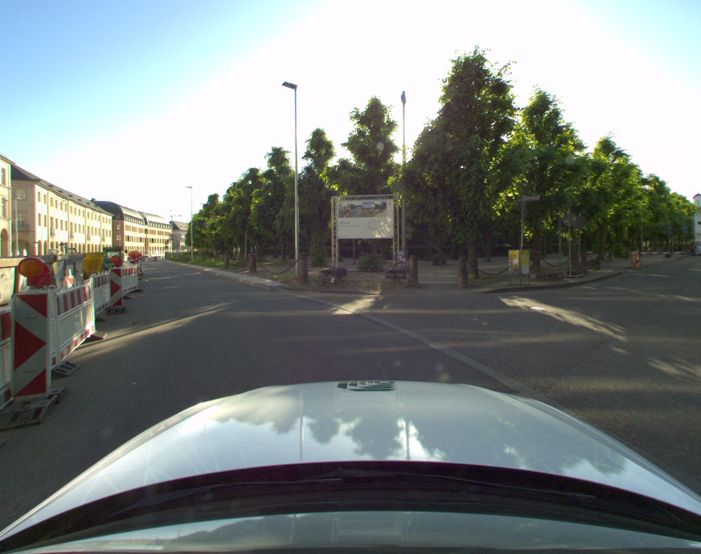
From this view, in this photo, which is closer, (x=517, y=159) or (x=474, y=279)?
(x=517, y=159)

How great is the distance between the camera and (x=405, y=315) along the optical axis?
7.87 m

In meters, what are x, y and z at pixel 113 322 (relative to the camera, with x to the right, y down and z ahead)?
(-5.34, 0.99, 8.23)

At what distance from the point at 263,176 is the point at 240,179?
6762 mm

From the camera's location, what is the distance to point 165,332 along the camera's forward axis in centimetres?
701

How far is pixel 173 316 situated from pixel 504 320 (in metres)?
7.67

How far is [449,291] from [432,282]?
2.54m

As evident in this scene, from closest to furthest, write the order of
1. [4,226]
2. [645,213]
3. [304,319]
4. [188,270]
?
[304,319] → [188,270] → [645,213] → [4,226]

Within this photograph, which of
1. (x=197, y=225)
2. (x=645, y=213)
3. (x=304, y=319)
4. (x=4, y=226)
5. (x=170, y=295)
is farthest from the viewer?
(x=197, y=225)

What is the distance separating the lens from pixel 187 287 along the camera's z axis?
1573 centimetres

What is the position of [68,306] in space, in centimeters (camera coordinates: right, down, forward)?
(-848, 83, 1100)

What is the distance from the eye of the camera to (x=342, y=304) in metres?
9.60

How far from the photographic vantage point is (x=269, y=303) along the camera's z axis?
10349 mm

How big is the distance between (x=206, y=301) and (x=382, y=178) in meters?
12.7

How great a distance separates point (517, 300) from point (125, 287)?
1079 cm

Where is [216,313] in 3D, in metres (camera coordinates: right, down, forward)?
(-3.39, 0.89, 9.15)

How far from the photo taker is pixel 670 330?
5939 mm

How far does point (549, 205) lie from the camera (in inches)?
689

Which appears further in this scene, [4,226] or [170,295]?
[4,226]

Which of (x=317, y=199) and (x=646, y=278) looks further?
(x=317, y=199)

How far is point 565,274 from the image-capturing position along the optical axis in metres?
15.5

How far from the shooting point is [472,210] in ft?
45.7

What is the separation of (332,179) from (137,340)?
15.4 m
